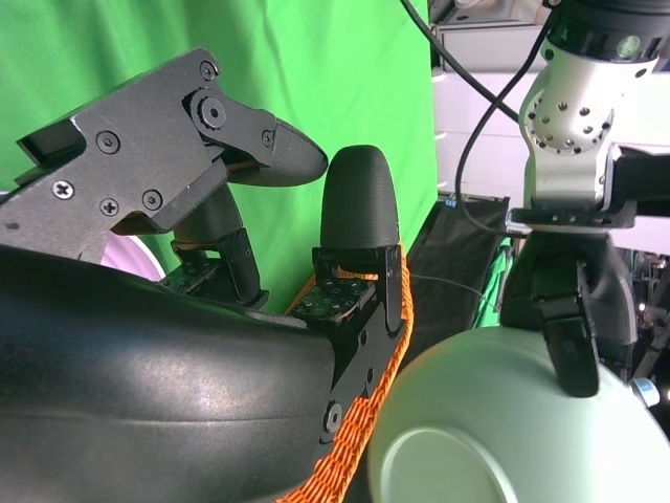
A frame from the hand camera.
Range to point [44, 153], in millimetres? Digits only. 97
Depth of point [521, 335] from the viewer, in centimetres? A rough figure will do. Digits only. 27
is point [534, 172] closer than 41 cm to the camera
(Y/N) Y
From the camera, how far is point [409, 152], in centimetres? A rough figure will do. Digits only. 67
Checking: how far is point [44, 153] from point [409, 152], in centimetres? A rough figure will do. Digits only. 62
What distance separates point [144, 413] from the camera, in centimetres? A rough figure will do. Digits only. 7
